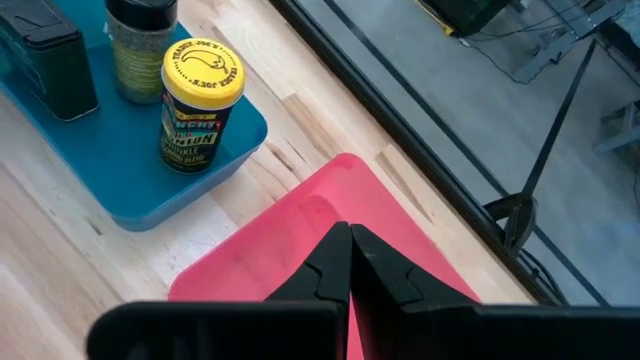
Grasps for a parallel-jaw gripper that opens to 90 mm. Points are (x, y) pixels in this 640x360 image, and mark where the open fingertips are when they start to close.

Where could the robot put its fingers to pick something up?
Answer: [[206, 238], [230, 264]]

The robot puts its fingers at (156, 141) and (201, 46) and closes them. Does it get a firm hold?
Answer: Yes

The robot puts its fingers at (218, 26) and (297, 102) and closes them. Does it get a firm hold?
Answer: No

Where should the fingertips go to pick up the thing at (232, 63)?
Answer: [[154, 130], [252, 88]]

